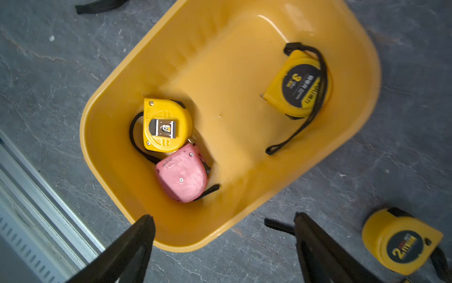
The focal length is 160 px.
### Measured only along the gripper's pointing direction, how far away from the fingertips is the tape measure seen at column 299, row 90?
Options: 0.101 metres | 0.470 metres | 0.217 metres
0.101 metres

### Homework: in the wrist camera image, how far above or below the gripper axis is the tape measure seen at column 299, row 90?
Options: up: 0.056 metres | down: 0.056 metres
up: 0.056 metres

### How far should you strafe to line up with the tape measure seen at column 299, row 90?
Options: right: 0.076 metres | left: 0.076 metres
right: 0.076 metres

